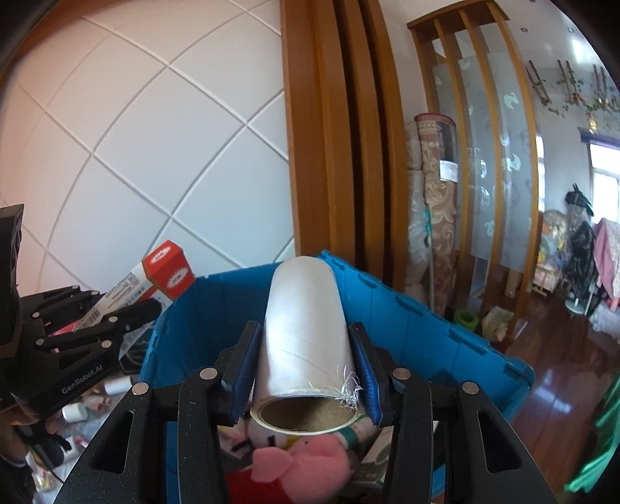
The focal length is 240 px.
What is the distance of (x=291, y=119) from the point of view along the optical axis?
686 millimetres

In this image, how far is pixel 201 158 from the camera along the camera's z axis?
0.711m

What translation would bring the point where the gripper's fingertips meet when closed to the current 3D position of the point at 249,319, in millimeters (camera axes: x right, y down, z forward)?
(-144, 105, 468)

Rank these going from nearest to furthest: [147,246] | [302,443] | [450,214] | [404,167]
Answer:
[302,443] < [147,246] < [404,167] < [450,214]

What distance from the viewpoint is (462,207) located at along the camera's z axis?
3.453 feet

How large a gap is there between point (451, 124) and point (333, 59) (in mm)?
644

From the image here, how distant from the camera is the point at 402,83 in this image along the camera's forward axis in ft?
3.027

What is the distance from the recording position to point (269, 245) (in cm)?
89.7

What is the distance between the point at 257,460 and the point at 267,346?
182mm

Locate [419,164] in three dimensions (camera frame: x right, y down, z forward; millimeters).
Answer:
(526, -458, 942)

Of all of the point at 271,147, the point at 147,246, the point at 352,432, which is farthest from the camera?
the point at 271,147

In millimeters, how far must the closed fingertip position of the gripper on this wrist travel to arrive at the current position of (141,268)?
139

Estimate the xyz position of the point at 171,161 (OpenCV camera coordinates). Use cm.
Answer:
(-45.5, -35.3, 66.9)

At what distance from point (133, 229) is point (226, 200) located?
355mm

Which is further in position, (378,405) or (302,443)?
(302,443)

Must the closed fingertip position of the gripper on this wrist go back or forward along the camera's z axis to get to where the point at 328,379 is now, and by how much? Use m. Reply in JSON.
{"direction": "back", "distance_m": 0.046}

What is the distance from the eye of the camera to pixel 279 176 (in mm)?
839

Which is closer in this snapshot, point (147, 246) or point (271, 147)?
point (147, 246)

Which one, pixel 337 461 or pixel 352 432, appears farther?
pixel 352 432

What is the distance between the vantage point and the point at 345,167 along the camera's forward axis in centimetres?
76.5

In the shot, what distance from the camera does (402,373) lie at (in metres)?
0.075

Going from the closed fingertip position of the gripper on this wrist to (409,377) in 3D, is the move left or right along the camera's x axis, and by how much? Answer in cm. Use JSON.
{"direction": "right", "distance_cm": 3.6}

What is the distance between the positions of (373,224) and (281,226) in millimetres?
351

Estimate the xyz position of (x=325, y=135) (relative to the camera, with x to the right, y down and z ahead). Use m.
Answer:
(0.070, -0.441, 0.735)

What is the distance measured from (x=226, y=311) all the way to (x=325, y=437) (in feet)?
1.407

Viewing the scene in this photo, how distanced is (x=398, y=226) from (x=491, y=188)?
24.17 inches

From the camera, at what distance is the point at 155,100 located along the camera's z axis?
56.9cm
